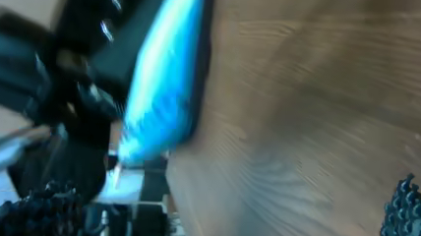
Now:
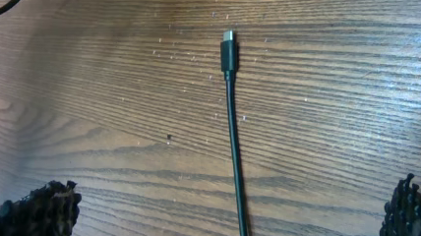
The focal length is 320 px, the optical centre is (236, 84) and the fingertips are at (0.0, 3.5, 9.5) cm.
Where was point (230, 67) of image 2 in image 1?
out of view
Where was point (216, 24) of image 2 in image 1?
out of view
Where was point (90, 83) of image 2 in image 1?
[325, 152]
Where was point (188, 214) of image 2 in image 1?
out of view
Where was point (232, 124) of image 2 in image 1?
out of view
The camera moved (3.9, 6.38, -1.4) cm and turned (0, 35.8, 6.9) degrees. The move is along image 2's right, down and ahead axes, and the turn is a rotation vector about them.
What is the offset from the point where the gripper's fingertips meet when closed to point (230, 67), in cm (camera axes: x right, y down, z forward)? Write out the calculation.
In image 1: out of view, so can't triangulate
Estimated depth ≈ 20.8 cm
Right of the camera = (x - centre x) · depth / focal length = (230 - 236) · 20.8 / 320 = -0.4 cm
Down from the camera = (y - centre y) · depth / focal length = (67 - 84) · 20.8 / 320 = -1.1 cm
Offset = (right, down, depth) - fingertips = (-0.4, -1.1, 20.8) - (0.0, 3.5, 9.5) = (-0.4, -4.6, 11.3) cm
Between the fingers? no
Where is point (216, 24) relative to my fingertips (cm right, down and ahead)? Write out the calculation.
In image 1: out of view, so can't triangulate
Estimated depth ≈ 22.4 cm
Right of the camera = (x - centre x) · depth / focal length = (216 - 236) · 22.4 / 320 = -1.4 cm
Down from the camera = (y - centre y) · depth / focal length = (24 - 84) · 22.4 / 320 = -4.2 cm
Offset = (right, down, depth) - fingertips = (-1.4, -4.2, 22.4) - (0.0, 3.5, 9.5) = (-1.4, -7.7, 12.9) cm
Between the fingers? no
